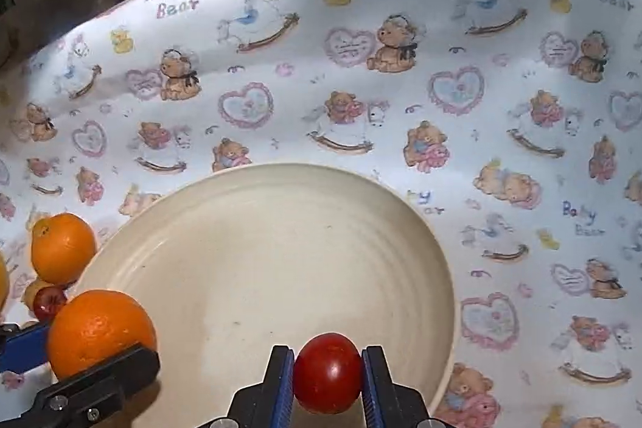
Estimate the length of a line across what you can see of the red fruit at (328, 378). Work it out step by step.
Physical size: about 2.6 cm
Endpoints: (328, 332), (328, 414)
Apparent size = 414 - 332 = 82 px
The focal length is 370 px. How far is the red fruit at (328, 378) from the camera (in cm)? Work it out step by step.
Depth = focal length * physical size / apparent size = 370 * 2.6 / 82 = 11.7 cm
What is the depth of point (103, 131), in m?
0.227
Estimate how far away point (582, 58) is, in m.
0.169
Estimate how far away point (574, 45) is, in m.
0.165
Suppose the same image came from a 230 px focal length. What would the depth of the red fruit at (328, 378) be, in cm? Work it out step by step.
Depth = focal length * physical size / apparent size = 230 * 2.6 / 82 = 7.3 cm
